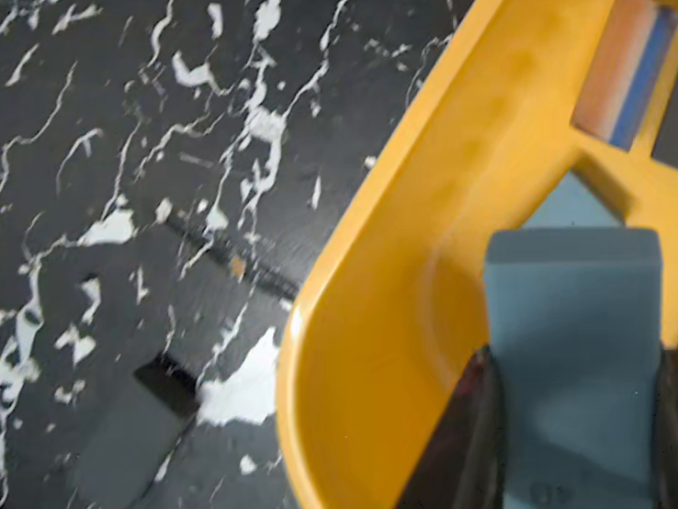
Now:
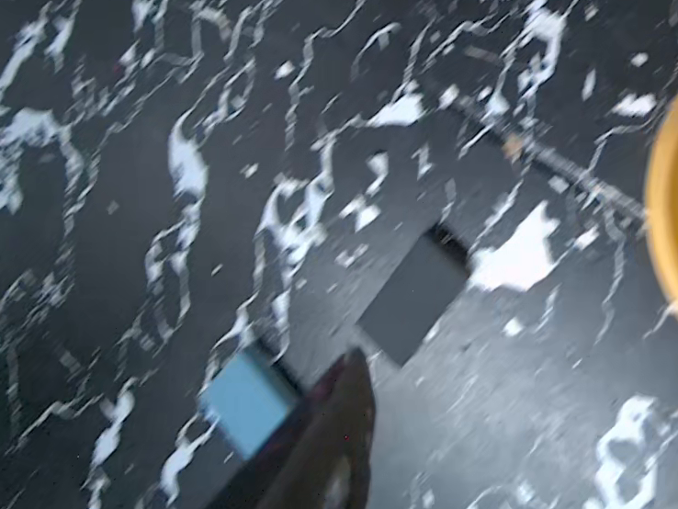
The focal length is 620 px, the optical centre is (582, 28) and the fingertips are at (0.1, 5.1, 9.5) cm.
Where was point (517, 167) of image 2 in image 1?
[243, 289]
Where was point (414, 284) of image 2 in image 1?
[127, 429]
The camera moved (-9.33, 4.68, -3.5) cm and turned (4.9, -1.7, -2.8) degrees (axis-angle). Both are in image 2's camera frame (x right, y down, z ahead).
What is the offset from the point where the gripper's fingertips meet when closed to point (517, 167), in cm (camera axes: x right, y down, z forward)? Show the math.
Match in image 1: (243, 289)
Lens distortion: small
Without the rotation = (243, 289) rotated by (-4.9, 1.7, 2.8) degrees = (240, 332)
Shift in x = 240 - 517 = -277 px
Pixels from centre = 240 - 582 = -342 px
Depth = (focal length * move right - pixels from centre * move ahead) / shift = (620 * (-9.33) - (-342) * (-3.5)) / (-277) = (-5784.6 - 1197) / (-277) = -6981.6 / (-277) = 25.2 cm
Right of the camera: about -2.6 cm
Down from the camera: about 5.3 cm
From the fingertips = (right, down, depth) - fingertips = (-2.6, 5.3, 25.2) - (0.1, 5.1, 9.5) = (-2.7, 0.2, 15.7) cm
Would the fingertips close on that exact spot? no
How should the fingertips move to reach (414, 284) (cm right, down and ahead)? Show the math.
Match in image 1: (127, 429)
Lens distortion: small
Without the rotation = (127, 429) rotated by (-4.9, 1.7, 2.8) degrees = (108, 475)
Shift in x = 108 - 414 = -306 px
Pixels from centre = 108 - 582 = -474 px
Depth = (focal length * move right - pixels from centre * move ahead) / shift = (620 * (-9.33) - (-474) * (-3.5)) / (-306) = (-5784.6 - 1659) / (-306) = -7443.6 / (-306) = 24.3 cm
Right of the camera: about -6.6 cm
Down from the camera: about 9.4 cm
From the fingertips = (right, down, depth) - fingertips = (-6.6, 9.4, 24.3) - (0.1, 5.1, 9.5) = (-6.7, 4.3, 14.8) cm
Would the fingertips close on that exact spot? no
